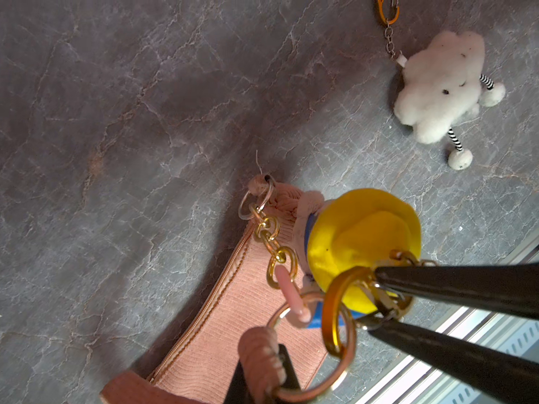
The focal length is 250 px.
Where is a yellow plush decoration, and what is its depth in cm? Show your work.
Location: (367, 224)
Opposite edges: (307, 251), (416, 214)
Size in pixels = sqrt((416 - 307)^2 + (251 - 214)^2) = 115 px
Physical size: about 5.3 cm
Distance = focal length * physical size / size in pixels = 250 * 5.3 / 115 = 11.5 cm
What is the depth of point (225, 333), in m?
0.228
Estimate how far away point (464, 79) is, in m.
0.216
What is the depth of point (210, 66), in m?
0.210
